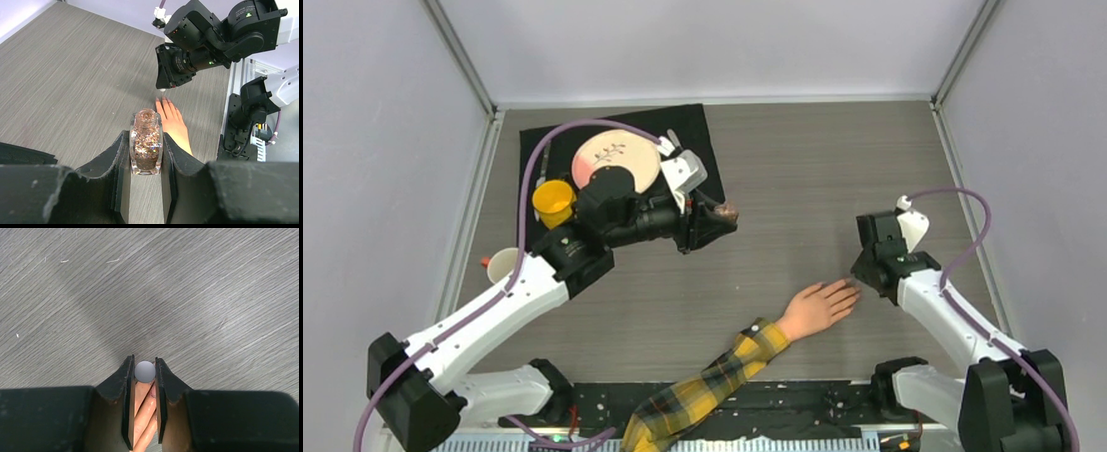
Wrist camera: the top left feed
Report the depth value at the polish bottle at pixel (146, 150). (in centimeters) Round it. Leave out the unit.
11

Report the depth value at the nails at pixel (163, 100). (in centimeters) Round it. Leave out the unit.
51

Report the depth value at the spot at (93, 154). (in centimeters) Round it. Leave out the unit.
42

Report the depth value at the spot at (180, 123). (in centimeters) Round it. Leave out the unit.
47

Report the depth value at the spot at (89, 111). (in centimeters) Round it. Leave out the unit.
48

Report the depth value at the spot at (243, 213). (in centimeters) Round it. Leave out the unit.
3

